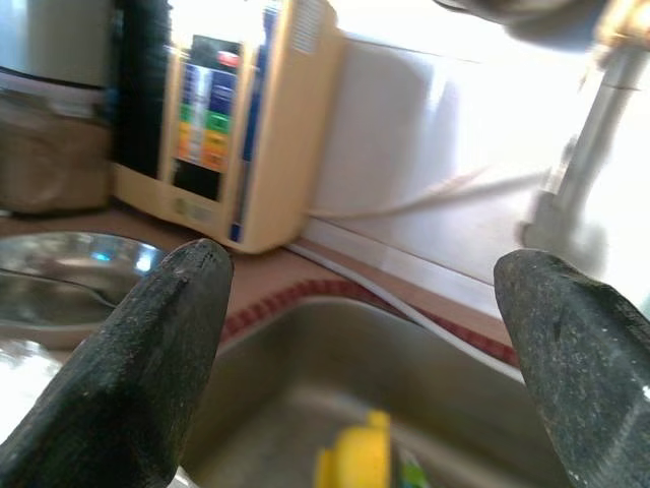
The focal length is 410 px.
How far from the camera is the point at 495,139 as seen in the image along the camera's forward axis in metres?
0.464

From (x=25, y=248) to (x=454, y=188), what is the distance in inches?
17.40

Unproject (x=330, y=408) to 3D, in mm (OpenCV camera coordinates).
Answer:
(8, 202, 480)

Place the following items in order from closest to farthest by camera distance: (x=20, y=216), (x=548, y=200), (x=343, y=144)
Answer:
(x=548, y=200), (x=20, y=216), (x=343, y=144)

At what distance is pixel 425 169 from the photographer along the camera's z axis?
0.506 meters

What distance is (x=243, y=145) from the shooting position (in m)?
0.414

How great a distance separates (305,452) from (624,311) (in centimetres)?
42.5

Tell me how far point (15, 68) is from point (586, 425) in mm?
545

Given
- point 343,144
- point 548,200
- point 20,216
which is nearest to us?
point 548,200

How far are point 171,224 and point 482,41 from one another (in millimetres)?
432

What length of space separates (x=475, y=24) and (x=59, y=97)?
18.26 inches

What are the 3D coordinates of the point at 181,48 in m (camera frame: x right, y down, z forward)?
(-0.150, -0.199, 0.422)

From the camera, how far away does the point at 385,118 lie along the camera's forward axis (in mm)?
519

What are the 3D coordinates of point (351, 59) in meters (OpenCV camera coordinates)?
(0.037, -0.234, 0.528)

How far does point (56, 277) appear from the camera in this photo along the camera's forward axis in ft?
1.120

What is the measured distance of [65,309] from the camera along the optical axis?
322 mm

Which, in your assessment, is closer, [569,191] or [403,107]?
[569,191]

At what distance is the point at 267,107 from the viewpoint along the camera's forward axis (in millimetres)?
395

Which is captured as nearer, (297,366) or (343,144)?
(297,366)

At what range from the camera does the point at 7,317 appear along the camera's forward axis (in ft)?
0.963

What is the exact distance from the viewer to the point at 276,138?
414mm

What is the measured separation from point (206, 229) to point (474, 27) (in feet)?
1.257

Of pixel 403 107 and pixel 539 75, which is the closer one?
pixel 539 75
